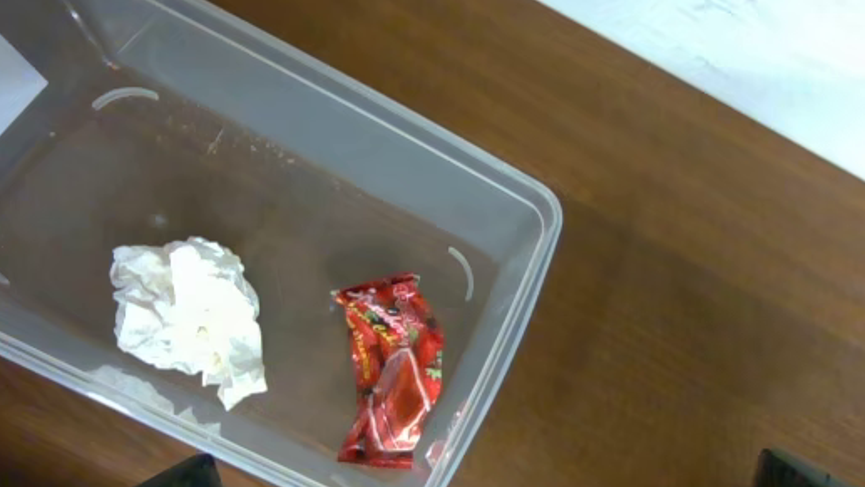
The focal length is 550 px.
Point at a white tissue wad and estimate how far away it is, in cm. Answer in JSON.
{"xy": [186, 328], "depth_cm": 29.8}
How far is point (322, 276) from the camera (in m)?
0.35
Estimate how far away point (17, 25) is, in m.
0.30
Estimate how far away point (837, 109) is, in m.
0.41
